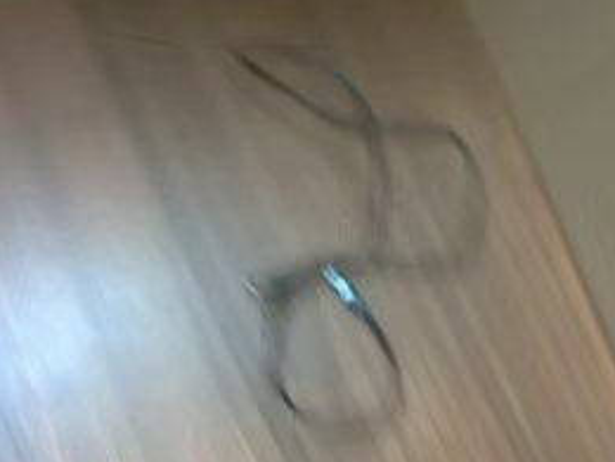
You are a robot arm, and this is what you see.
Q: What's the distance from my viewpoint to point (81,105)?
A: Estimated at 21.2 inches.
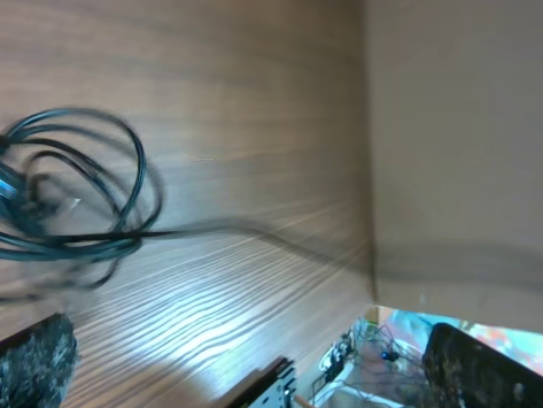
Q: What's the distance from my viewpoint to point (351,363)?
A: Estimated at 100.5 inches.
